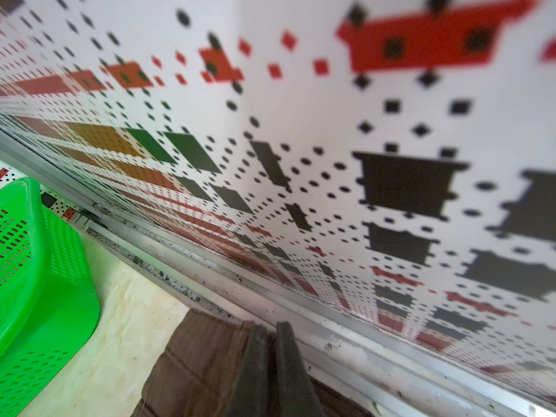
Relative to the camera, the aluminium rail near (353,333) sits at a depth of 23.6 cm.
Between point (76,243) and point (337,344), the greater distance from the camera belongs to point (76,243).
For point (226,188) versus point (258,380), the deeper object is point (226,188).
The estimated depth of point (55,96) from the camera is 12.0 cm.
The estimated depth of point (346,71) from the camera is 4.6 cm.
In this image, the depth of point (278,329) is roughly 9.0 cm.
